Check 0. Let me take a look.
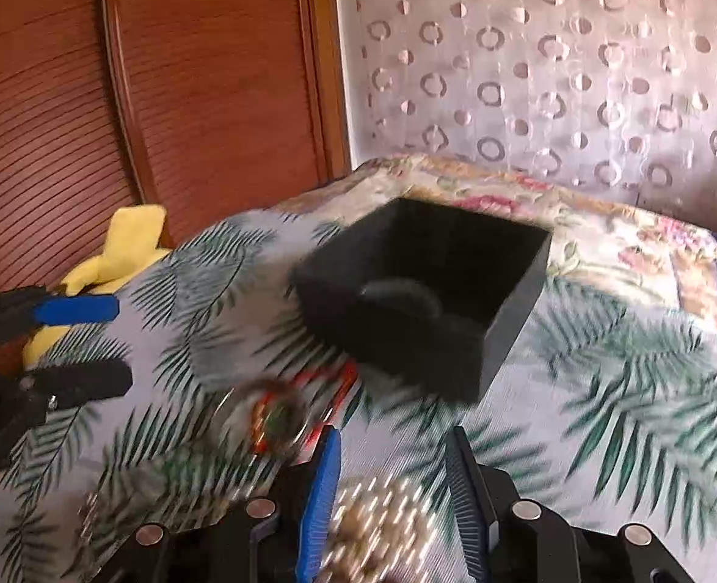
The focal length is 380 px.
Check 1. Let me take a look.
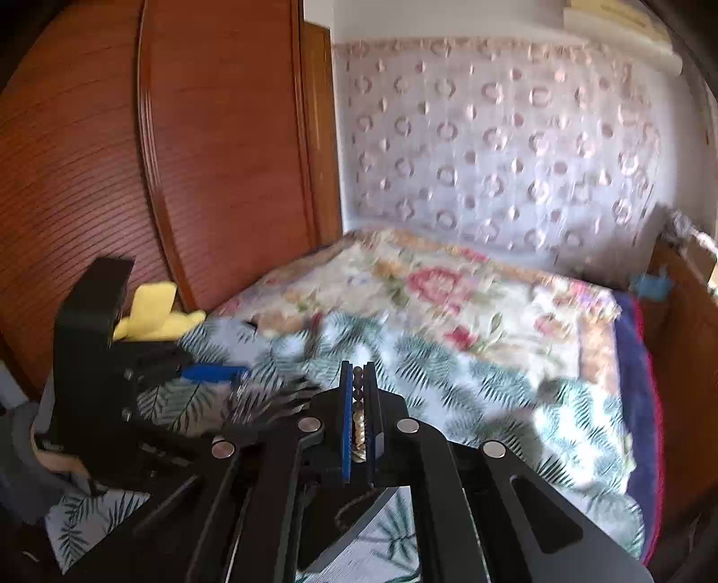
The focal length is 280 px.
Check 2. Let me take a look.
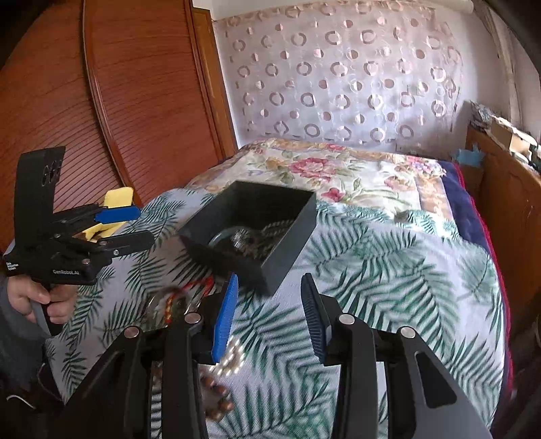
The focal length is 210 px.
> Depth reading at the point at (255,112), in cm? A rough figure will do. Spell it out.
Two hundred centimetres.
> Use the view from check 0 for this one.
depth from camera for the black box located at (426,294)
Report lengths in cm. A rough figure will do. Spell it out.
Twenty-six centimetres.
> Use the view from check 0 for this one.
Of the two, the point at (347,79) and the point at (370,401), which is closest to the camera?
The point at (370,401).
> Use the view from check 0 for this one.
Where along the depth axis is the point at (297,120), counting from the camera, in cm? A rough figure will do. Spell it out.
One hundred twenty-two centimetres.
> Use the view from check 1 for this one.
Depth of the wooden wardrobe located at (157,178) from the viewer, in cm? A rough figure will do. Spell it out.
Sixty-three centimetres.
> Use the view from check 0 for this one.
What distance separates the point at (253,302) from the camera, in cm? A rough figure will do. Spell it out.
Thirty-one centimetres.
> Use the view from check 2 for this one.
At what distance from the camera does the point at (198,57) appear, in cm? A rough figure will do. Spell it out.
Ninety-three centimetres.
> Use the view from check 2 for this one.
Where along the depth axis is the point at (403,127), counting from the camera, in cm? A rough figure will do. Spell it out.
One hundred forty-five centimetres.
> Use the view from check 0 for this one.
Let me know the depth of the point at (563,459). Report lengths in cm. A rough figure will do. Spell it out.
Sixteen centimetres.
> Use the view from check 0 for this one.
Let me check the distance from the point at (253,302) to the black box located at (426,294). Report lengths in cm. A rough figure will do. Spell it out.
Fourteen centimetres.
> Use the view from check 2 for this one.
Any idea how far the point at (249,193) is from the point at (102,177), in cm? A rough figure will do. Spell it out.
Eighty-four centimetres.
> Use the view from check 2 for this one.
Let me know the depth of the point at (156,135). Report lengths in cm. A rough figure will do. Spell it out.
Eighty-nine centimetres.
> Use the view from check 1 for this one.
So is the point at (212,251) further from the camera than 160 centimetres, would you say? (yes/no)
No.
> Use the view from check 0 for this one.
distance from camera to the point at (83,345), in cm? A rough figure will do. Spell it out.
Thirty centimetres.
